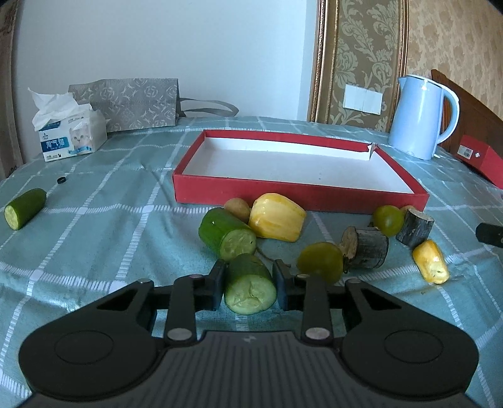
**Question:** If this photo were printed as a transparency, would the green round fruit at (386,218) appear on the left or right when viewed face-down?
**Answer:** Left.

**Question:** If the right half of the photo were blacked out, could you still see the tissue pack at (81,133)?
**Answer:** Yes.

**Question:** If a function returns true when its first argument is farther from the camera, does `check(the yellow chunk at (276,217), the tissue pack at (81,133))` return true?
**Answer:** No.

**Question:** If the robot finishes with the tissue pack at (81,133) and moves on to the green round fruit at (386,218), is its sideways motion in the image to the left or right?
**Answer:** Right.

**Question:** If the robot kept only the right half of the image, would the grey bag at (133,102) still be visible?
**Answer:** No.

**Question:** Zoomed in at the bottom of this image and scrolling up, which of the tissue pack at (81,133) or the green round fruit at (386,218) comes into view first?
**Answer:** The green round fruit.

